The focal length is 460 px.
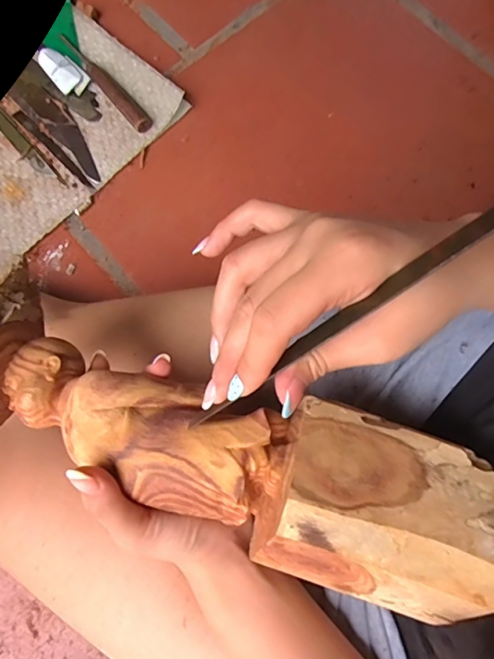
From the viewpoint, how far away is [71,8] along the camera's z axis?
605 mm

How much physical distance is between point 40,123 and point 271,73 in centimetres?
29.2

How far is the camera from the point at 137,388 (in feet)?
0.810

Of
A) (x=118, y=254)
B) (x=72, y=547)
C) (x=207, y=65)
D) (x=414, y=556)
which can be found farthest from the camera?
(x=207, y=65)

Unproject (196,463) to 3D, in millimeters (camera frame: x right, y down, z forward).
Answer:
(-25, 67, 230)

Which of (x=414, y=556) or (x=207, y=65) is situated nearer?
(x=414, y=556)

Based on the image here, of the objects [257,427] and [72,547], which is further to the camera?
[72,547]

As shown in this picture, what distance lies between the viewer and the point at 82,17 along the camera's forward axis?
1.959 ft

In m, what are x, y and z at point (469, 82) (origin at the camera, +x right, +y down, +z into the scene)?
(0.276, -0.306, 0.570)

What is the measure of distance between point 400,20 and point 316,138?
205mm

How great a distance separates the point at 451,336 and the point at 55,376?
0.257 m

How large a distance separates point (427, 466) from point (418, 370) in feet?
0.288

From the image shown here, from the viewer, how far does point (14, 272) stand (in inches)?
10.60

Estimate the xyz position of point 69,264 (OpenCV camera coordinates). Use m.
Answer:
(-0.200, -0.073, 0.519)

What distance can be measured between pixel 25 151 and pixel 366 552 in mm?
568

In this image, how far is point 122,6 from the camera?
2.024 feet

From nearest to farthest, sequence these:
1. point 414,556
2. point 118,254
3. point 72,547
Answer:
point 414,556 < point 72,547 < point 118,254

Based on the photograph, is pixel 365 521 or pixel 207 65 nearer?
pixel 365 521

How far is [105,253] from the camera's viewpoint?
522mm

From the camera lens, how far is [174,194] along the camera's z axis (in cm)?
53.0

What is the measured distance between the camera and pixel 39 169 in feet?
1.800

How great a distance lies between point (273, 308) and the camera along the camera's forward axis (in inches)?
7.39

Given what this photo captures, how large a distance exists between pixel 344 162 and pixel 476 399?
1.159 ft
